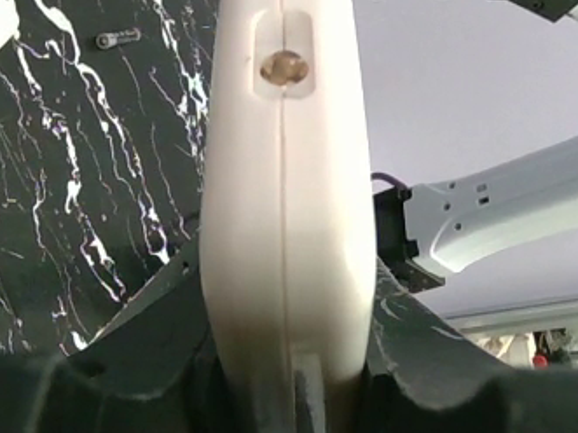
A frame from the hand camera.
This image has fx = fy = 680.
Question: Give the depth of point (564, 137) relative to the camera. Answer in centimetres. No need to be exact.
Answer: 81 centimetres.

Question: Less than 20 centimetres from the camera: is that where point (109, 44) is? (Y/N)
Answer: N.

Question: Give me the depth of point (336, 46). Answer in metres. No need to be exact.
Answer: 0.08 metres.

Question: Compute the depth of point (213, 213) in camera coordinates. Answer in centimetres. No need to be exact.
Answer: 7 centimetres.

